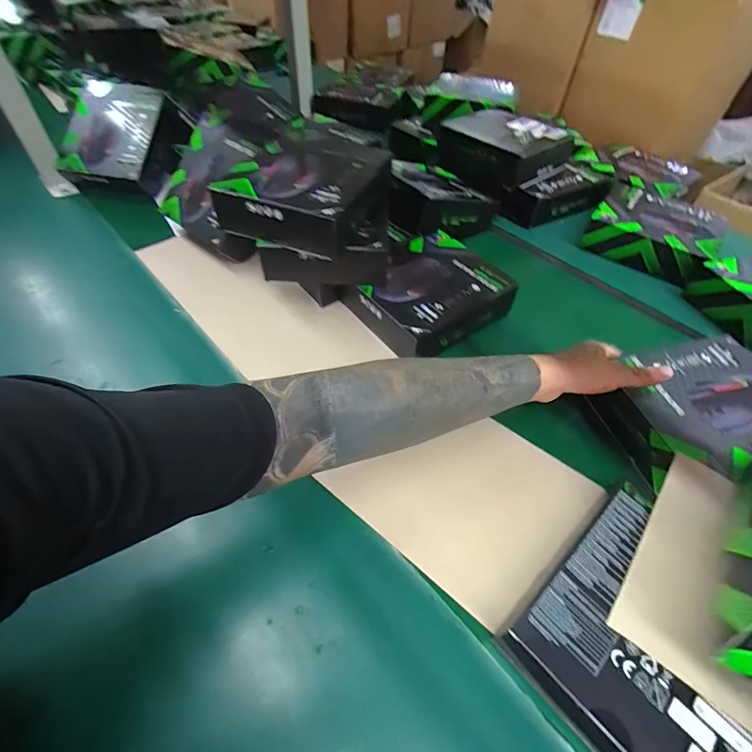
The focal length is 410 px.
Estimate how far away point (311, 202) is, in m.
0.479
